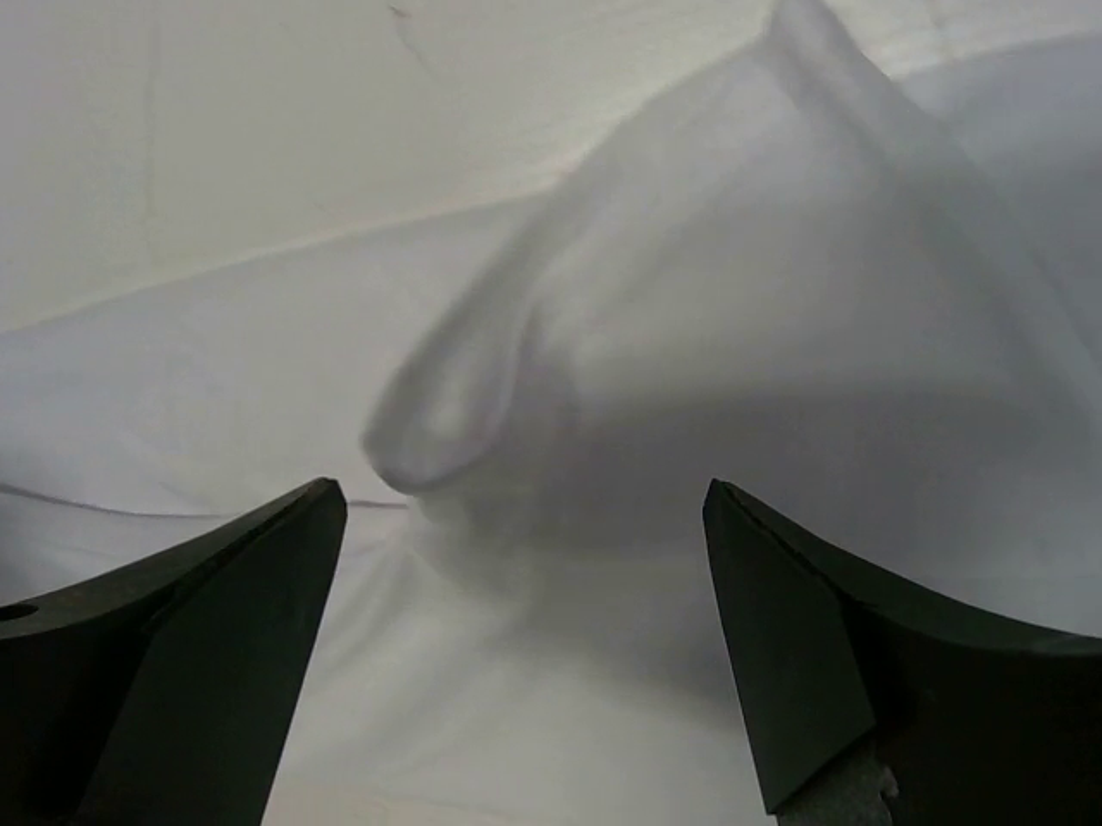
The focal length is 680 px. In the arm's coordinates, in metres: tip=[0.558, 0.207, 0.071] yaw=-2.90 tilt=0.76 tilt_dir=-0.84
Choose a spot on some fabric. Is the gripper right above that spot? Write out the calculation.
Fabric: at (813, 288)
Spot straight below the gripper: (598, 446)
Offset right in the picture ≈ 0.054 m
Offset up in the picture ≈ 0.045 m
Picture right, in the arm's axes = (cos(yaw), sin(yaw)) = (cos(-2.90), sin(-2.90)) = (-0.971, -0.239)
Picture up, in the arm's axes = (-sin(yaw), cos(yaw)) = (0.239, -0.971)
Move = offset right × picture right + offset up × picture up = 0.054 × (-0.971, -0.239) + 0.045 × (0.239, -0.971) = (-0.042, -0.057) m
Goal = tip + move = (0.558, 0.207) + (-0.042, -0.057) = (0.516, 0.150) m
Distance to move = √((-0.042)² + (-0.057)²) = 0.071 m
Lined up (within 0.02 m)? 0.071 ≥ 0.02, so no
